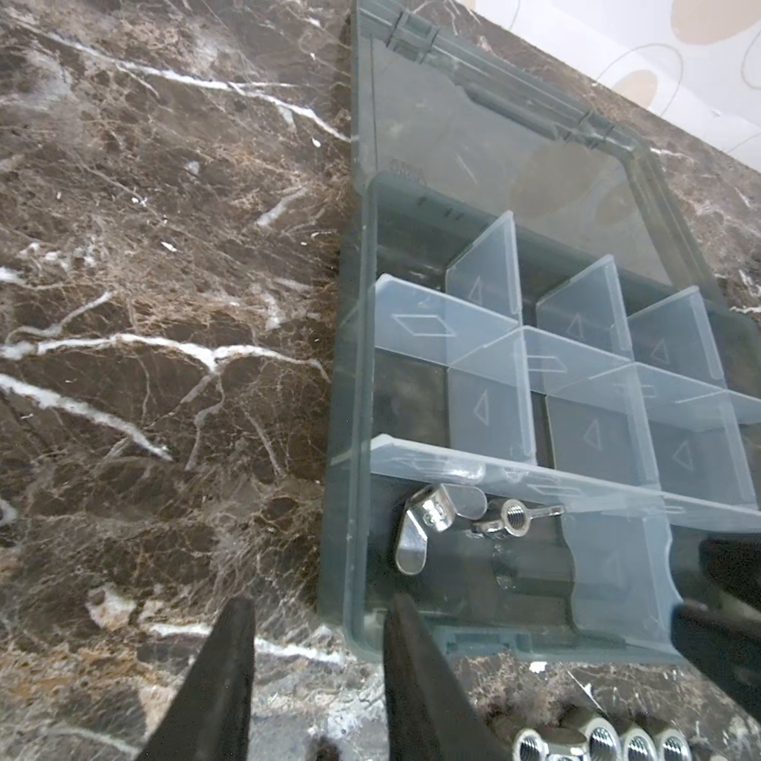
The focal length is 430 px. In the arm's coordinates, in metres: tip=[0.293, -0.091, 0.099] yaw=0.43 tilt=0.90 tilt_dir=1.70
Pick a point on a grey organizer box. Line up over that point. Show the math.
Grey organizer box: pixel (484, 408)
Spot straight below the gripper: (235, 598)
Gap right in the image ~ 0.111 m
Gap up in the image ~ 0.078 m
Image right, in the arm's axes = (cos(yaw), sin(yaw)) = (cos(0.43), sin(0.43)) = (0.909, 0.417)
Image up, in the arm's axes = (-sin(yaw), cos(yaw)) = (-0.417, 0.909)
Move = gap right * image right + gap up * image up = 0.111 * (0.909, 0.417) + 0.078 * (-0.417, 0.909) = (0.068, 0.117) m
Target = tip + move = (0.293, -0.091) + (0.068, 0.117) = (0.361, 0.026) m
Distance to move = sqrt(0.068**2 + 0.117**2) = 0.135 m
Lined up before moving (within 0.02 m)? 0.135 >= 0.02, so no
